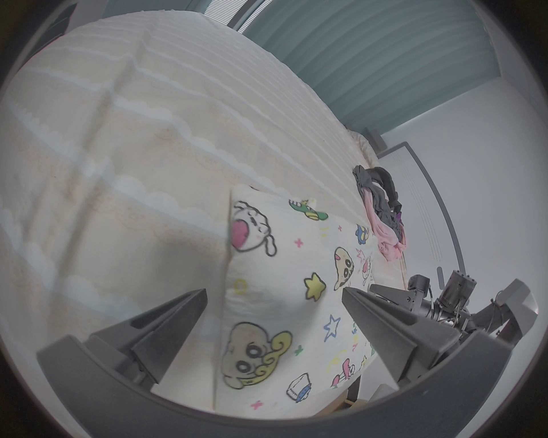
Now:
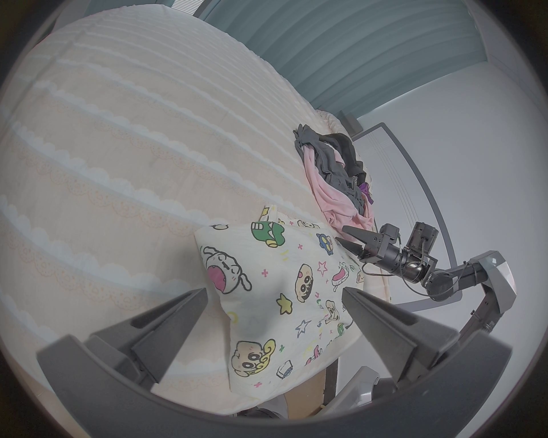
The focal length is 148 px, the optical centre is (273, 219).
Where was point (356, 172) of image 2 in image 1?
[394, 204]
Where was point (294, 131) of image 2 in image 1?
[353, 172]
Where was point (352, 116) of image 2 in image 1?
[377, 133]
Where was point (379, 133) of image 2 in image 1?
[402, 152]
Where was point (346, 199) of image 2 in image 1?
[392, 232]
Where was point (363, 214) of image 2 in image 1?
[401, 241]
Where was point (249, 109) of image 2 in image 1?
[335, 163]
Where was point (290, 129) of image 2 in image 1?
[351, 171]
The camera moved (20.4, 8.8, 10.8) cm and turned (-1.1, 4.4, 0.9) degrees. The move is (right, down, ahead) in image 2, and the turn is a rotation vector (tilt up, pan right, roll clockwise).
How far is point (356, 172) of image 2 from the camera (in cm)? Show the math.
In image 1: (394, 204)
Lens distortion: too large to triangulate
Estimated depth ≈ 49.7 cm
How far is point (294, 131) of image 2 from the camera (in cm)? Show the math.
In image 1: (353, 172)
Lens distortion: too large to triangulate
Estimated depth ≈ 44.3 cm
